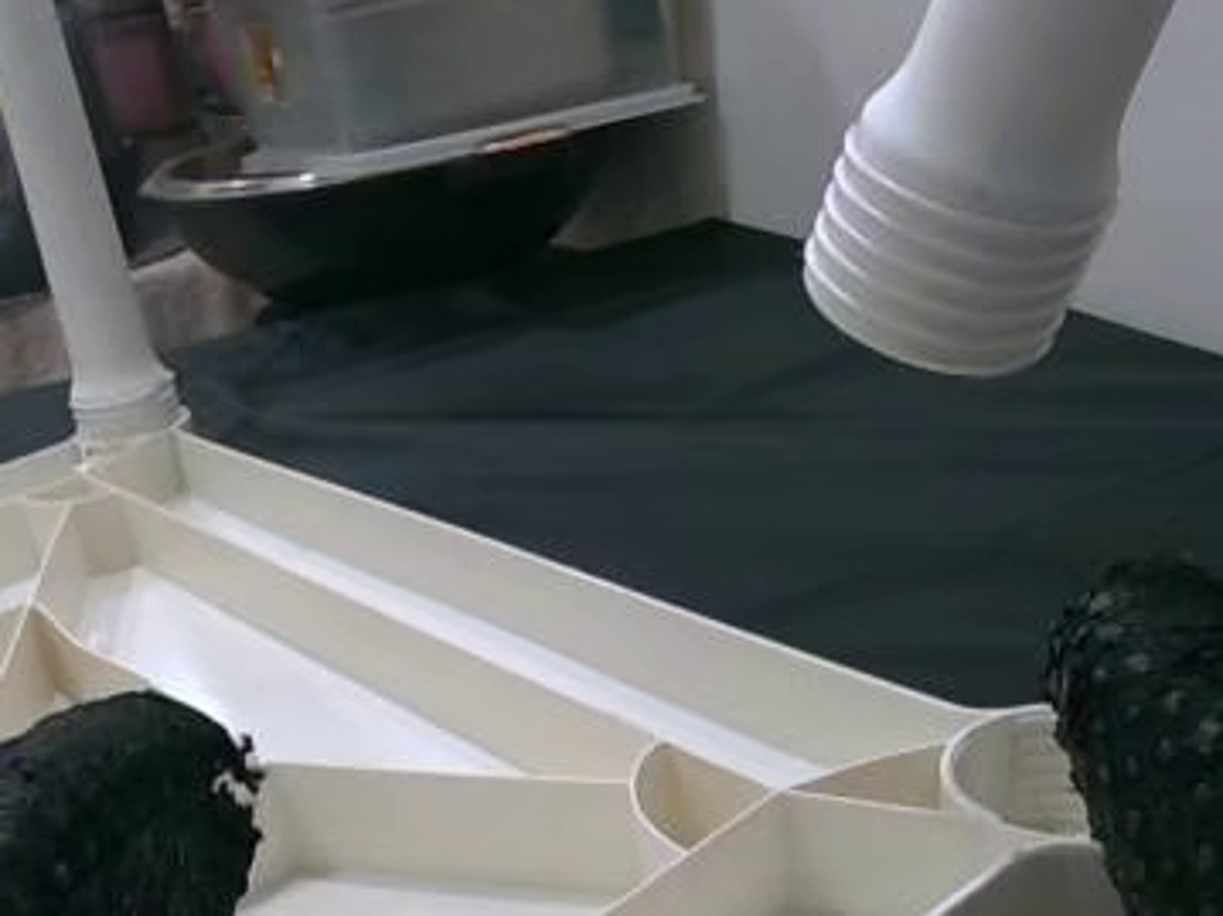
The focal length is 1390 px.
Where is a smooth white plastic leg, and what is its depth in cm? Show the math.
Pixel: (972, 192)
Edge pixels: (923, 22), (1130, 100)
Apparent span = √((1130 - 923)² + (100 - 22)²) = 221 px
True span ≈ 4.0 cm
Depth = focal length × true span / apparent span = 1390 × 4.0 / 221 = 25.2 cm
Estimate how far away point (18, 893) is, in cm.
7.0
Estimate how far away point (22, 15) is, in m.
0.579
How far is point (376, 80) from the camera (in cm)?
91.4
